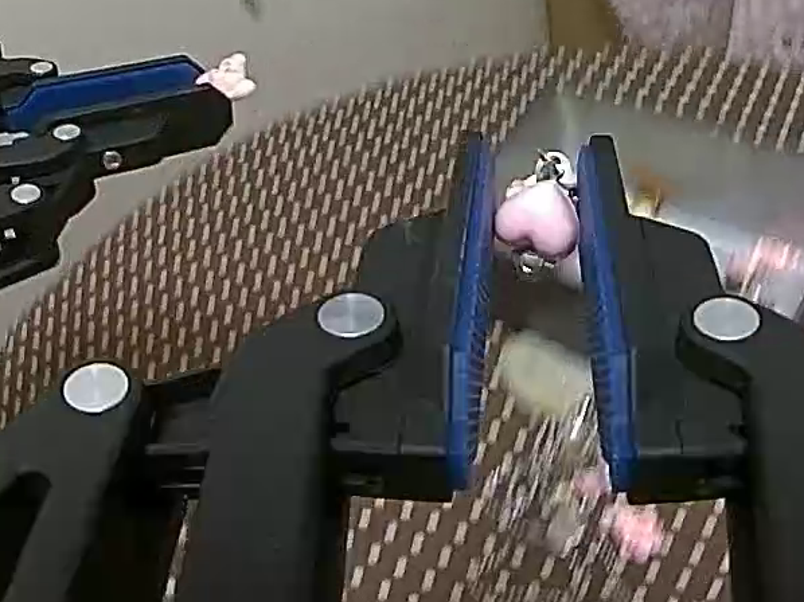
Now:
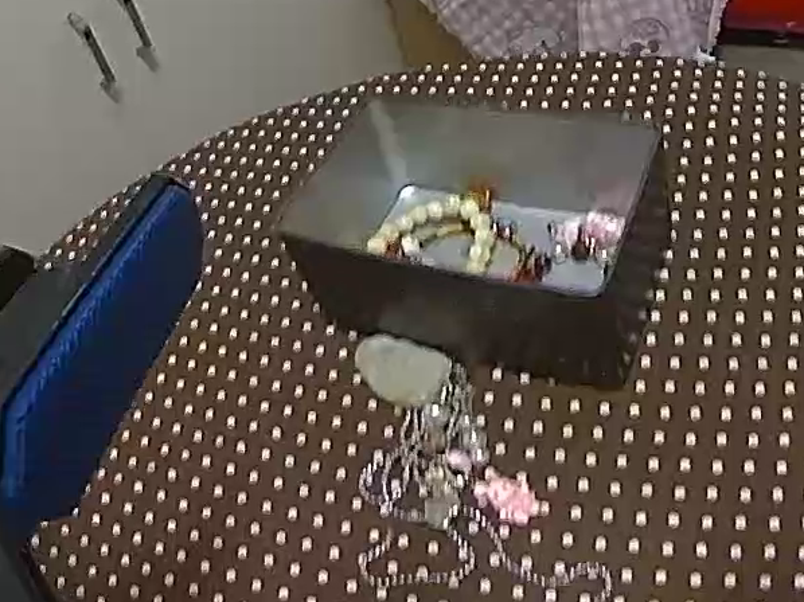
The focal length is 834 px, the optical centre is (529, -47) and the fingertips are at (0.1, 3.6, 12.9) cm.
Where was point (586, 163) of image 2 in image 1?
[761, 193]
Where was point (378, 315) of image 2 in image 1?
[527, 311]
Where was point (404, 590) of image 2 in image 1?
out of view
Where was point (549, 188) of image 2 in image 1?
[719, 210]
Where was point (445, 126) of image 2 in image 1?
[628, 128]
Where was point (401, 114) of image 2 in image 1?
[585, 106]
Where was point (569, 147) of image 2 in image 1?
[744, 170]
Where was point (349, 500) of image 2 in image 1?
[468, 504]
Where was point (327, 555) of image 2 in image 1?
[437, 557]
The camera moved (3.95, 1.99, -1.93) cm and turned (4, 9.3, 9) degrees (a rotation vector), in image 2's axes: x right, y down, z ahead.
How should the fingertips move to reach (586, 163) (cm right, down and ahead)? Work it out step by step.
In image 1: (761, 193)
Lens distortion: too large to triangulate
Estimated depth ≈ 35.9 cm
Right of the camera ≈ 2.5 cm
Down from the camera ≈ 9.3 cm
Offset = (right, down, depth) - fingertips = (2.5, 9.3, 35.9) - (0.1, 3.6, 12.9) = (2.4, 5.7, 23.0) cm
Would closing now pinch that exact spot? no
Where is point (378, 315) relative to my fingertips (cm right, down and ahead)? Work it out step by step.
In image 1: (527, 311)
Lens distortion: large, but it mostly cancels out here
Without the rotation = (527, 311) rotated by (-4, -9.3, -9) degrees = (452, 392)
Shift in y = 392 - 315 = 77 px
Pixels from centre = 392 - (-47) = 439 px
Depth = (focal length × move down - pixels from centre × move ahead) / shift = (834 × 1.99 - 439 × (-1.93)) / 77 = (1659.66 - (-847.27)) / 77 = 2506.93 / 77 = 32.6 cm
Right of the camera ≈ -6.4 cm
Down from the camera ≈ 15.4 cm
Offset = (right, down, depth) - fingertips = (-6.4, 15.4, 32.6) - (0.1, 3.6, 12.9) = (-6.5, 11.8, 19.7) cm
Would closing now pinch that exact spot? no
